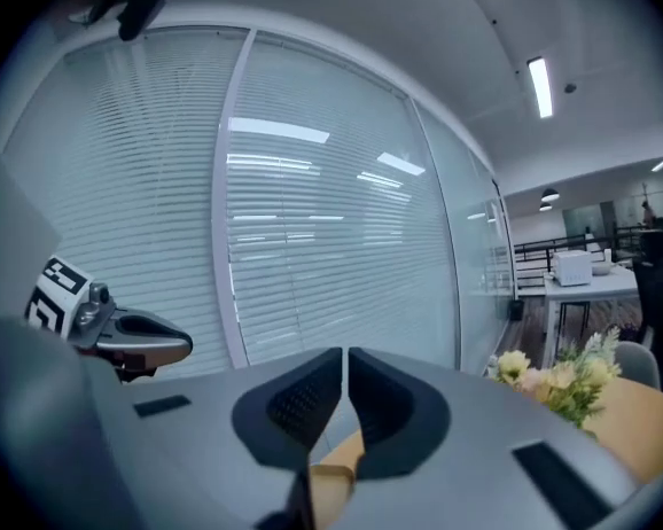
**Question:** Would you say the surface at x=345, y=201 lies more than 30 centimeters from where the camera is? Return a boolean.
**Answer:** True

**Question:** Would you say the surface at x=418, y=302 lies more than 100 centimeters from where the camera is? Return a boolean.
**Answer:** False

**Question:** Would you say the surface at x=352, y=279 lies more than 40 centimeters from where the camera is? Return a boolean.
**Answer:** True

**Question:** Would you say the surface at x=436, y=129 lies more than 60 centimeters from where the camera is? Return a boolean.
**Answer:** True

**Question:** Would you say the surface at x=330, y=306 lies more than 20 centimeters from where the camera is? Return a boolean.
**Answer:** True

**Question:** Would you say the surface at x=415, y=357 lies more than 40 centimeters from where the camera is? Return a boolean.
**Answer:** True

